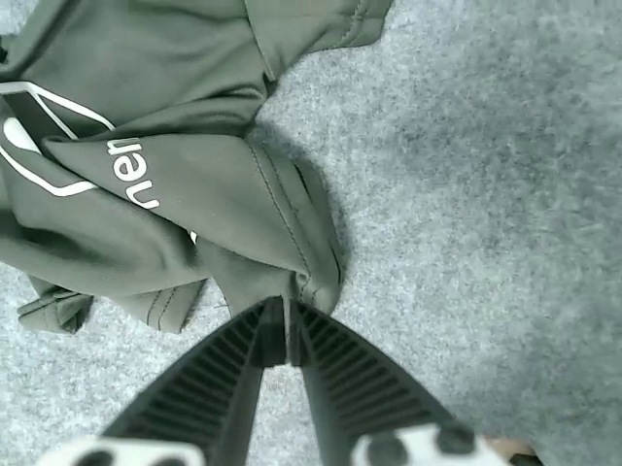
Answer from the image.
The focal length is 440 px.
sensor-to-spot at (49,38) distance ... 174 mm.
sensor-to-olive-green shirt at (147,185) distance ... 162 mm.
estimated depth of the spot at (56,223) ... 177 mm.
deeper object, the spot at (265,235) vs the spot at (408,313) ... The spot at (408,313).
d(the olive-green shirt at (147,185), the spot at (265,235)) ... 47 mm.
